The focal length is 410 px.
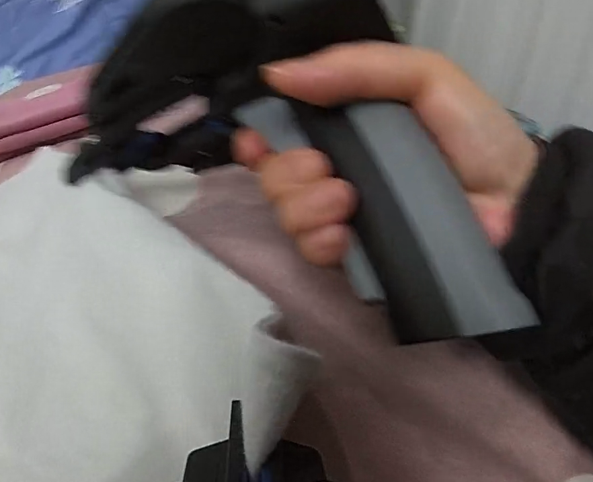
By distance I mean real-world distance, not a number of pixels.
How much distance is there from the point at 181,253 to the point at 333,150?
0.10 metres

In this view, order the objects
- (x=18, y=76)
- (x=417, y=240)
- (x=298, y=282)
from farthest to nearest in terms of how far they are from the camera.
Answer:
(x=18, y=76), (x=298, y=282), (x=417, y=240)

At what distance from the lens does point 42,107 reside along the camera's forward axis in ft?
1.09

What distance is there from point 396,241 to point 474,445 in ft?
0.32

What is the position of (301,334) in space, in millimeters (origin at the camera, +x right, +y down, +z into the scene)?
(2, 40, 176)

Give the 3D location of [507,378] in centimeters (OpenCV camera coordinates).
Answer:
(10.4, 6.2, 17.4)

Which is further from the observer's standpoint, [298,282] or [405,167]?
[298,282]

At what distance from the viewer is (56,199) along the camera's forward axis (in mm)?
229

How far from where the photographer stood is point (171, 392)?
0.14 metres

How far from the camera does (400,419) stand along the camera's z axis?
5.94 inches

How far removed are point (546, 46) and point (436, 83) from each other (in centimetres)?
99.3

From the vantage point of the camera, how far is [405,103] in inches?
5.15

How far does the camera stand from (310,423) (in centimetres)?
14.4

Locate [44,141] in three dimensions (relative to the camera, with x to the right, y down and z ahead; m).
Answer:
(-0.224, -0.100, 0.323)

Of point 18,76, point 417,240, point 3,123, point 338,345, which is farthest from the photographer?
point 18,76

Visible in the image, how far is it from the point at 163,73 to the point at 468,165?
0.11 m

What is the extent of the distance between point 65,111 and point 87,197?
161 mm

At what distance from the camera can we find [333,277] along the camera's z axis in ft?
0.68

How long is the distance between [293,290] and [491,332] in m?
0.11

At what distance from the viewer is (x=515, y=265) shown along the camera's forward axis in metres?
0.11

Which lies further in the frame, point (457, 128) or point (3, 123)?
point (3, 123)

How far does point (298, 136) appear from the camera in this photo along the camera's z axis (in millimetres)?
140

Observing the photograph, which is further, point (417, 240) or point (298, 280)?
point (298, 280)
